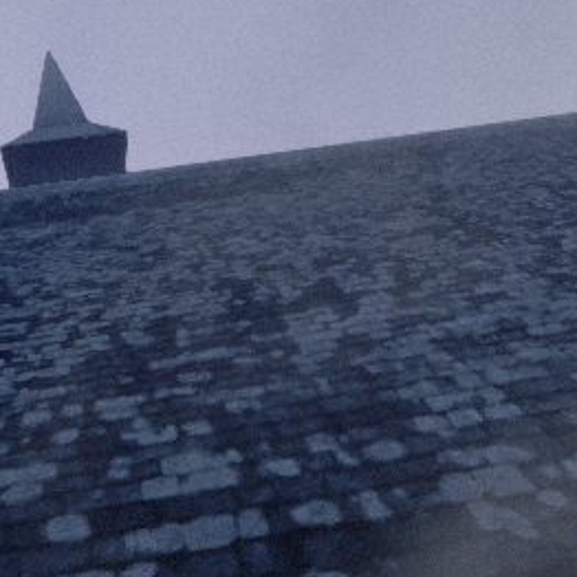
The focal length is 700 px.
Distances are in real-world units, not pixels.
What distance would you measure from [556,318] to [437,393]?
6.40 ft

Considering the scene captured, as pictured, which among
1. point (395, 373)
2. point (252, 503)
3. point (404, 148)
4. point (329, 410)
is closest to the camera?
point (252, 503)

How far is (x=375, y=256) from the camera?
9.49m

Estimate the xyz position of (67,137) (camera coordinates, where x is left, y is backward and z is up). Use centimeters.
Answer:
(764, -2325, 517)

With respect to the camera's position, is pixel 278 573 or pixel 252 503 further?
pixel 252 503

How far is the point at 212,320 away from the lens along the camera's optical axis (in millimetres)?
8008

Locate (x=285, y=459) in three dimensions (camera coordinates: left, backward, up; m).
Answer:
(0.07, -5.97, -1.43)

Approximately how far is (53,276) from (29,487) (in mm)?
4190

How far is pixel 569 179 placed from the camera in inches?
467

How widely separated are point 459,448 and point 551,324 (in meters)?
2.34

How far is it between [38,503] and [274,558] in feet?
6.25

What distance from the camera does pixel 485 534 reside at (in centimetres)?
541

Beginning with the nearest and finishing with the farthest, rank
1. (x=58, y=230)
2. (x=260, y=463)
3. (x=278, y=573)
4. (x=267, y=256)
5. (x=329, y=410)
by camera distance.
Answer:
(x=278, y=573) < (x=260, y=463) < (x=329, y=410) < (x=267, y=256) < (x=58, y=230)

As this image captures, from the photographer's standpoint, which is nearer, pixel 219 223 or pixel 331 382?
pixel 331 382

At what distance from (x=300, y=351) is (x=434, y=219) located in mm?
4003

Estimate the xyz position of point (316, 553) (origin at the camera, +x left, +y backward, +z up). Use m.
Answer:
(-0.16, -5.13, -1.90)

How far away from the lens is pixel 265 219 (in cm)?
1078

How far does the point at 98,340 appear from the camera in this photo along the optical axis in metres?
7.62

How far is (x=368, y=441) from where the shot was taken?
6226mm

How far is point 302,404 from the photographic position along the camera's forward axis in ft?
21.7

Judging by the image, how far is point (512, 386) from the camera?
7.00 metres

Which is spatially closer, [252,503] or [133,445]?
[252,503]

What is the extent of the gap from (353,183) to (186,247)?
3467 millimetres
